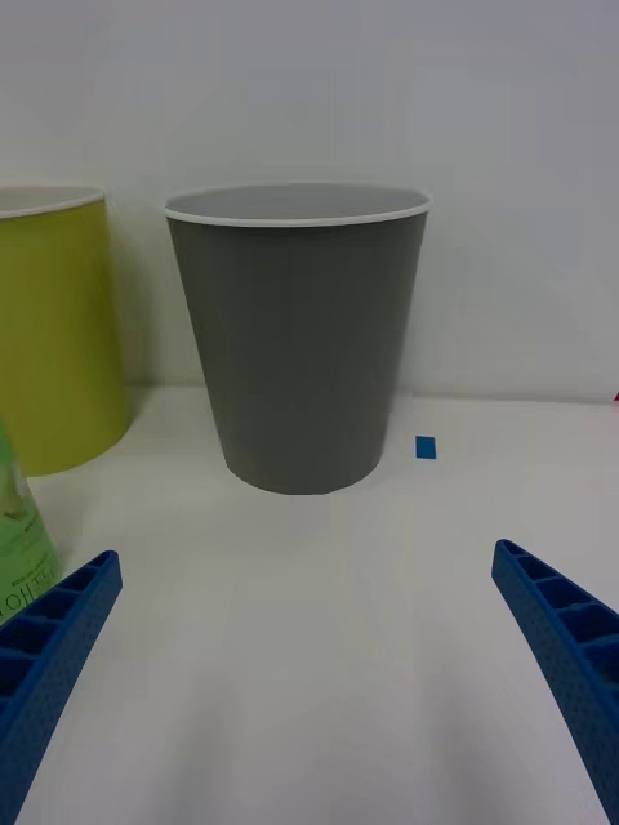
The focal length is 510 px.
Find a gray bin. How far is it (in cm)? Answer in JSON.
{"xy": [299, 325], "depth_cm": 34.0}
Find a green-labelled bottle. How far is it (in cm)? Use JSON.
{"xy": [29, 562], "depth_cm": 32.4}
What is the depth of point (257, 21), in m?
0.404
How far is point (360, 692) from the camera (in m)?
0.290
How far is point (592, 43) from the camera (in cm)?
39.2
